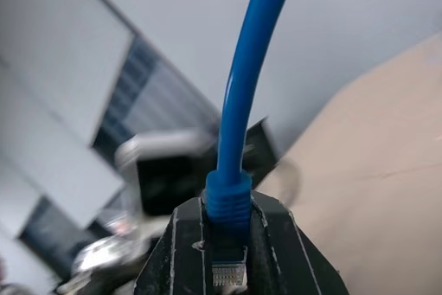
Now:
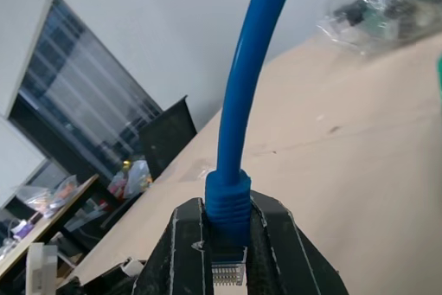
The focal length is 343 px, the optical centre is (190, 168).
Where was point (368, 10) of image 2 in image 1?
out of view
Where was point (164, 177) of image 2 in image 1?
hidden
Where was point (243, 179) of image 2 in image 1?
on the gripper
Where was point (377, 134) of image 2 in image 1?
out of view
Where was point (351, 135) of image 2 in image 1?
out of view
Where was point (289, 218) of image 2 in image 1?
on the gripper
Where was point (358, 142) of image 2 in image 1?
out of view
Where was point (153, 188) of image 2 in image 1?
hidden
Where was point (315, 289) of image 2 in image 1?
on the gripper
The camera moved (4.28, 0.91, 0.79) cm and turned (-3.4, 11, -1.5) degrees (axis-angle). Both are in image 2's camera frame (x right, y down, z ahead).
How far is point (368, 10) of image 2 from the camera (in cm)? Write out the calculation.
In image 1: out of view, so can't triangulate
Estimated depth ≈ 36.9 cm
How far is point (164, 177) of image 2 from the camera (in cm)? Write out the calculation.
In image 1: hidden, so can't triangulate
Estimated depth ≈ 67.4 cm
